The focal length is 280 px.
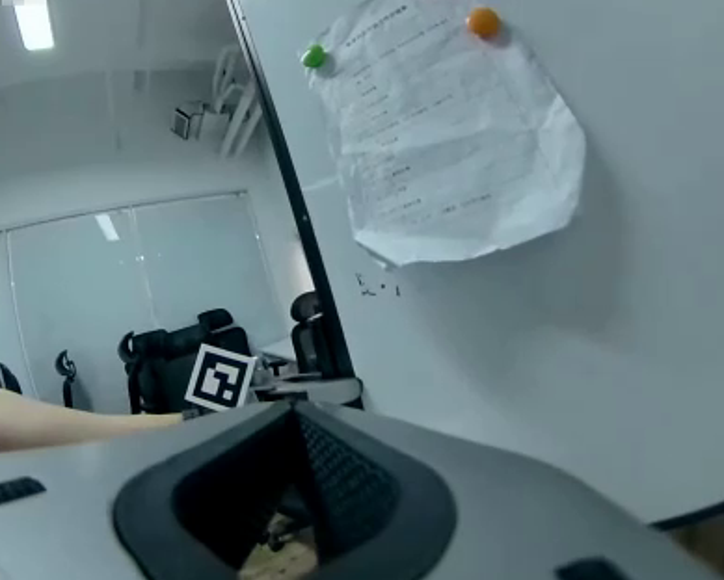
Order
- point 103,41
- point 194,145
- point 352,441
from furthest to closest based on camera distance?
point 194,145 > point 103,41 > point 352,441

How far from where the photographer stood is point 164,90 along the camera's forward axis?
2.085 m

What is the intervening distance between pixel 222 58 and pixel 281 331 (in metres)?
2.621

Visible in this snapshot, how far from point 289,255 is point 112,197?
1.855 m

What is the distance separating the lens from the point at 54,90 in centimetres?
130.2

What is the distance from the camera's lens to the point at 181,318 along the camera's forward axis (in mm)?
2132

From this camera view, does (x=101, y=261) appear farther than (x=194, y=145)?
No

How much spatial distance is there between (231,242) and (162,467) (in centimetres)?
278.0

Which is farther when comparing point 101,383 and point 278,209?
point 278,209

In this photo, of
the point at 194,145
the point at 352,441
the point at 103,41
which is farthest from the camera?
the point at 194,145

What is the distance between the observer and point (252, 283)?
2596mm

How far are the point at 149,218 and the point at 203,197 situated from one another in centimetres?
57.1

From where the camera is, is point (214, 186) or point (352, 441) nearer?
point (352, 441)

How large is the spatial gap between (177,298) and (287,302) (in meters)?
1.101

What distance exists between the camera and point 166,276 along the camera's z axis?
208.1 cm

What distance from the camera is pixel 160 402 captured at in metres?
1.360

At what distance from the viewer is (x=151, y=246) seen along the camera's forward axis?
2012 millimetres

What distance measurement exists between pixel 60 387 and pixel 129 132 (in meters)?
2.478

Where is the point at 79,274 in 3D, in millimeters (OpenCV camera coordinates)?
(-2311, -96, 1586)

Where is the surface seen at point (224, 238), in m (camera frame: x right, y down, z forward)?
(-1.315, -0.496, 2.458)

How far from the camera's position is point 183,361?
1588 mm

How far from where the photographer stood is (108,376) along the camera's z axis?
5.494 ft

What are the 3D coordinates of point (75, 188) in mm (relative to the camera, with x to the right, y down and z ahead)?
(-2464, -890, 1556)
